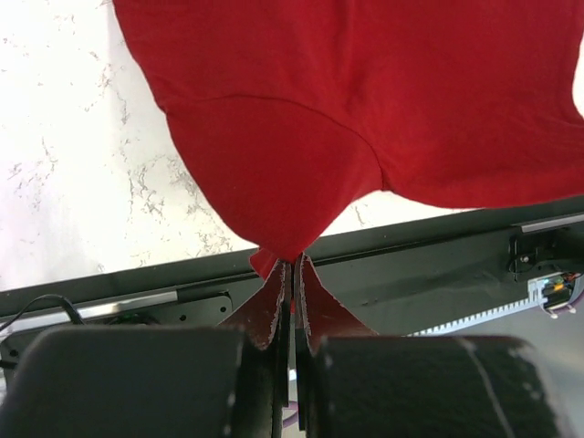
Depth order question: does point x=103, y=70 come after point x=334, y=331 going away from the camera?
yep

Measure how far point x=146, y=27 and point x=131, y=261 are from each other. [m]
0.21

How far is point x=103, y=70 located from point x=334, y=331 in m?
0.35

